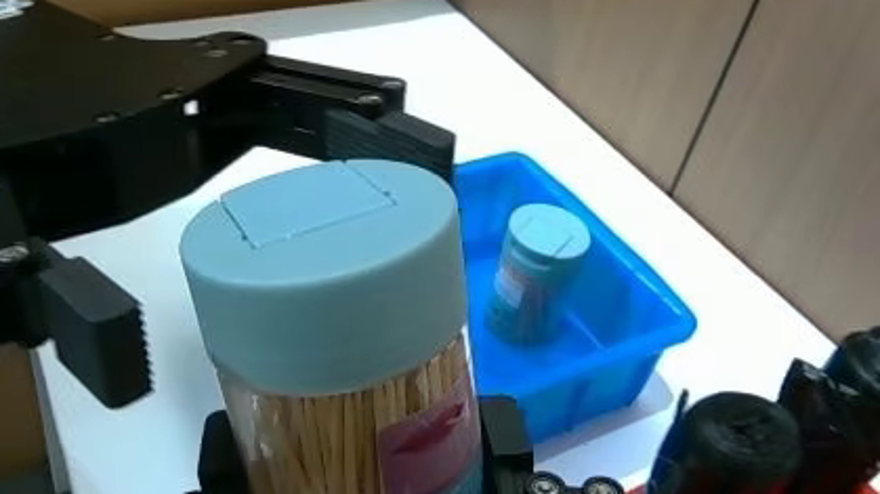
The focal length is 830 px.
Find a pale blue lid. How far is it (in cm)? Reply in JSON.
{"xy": [322, 268], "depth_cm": 12.3}
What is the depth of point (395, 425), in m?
0.131
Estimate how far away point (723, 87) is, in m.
0.609
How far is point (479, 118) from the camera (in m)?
0.736
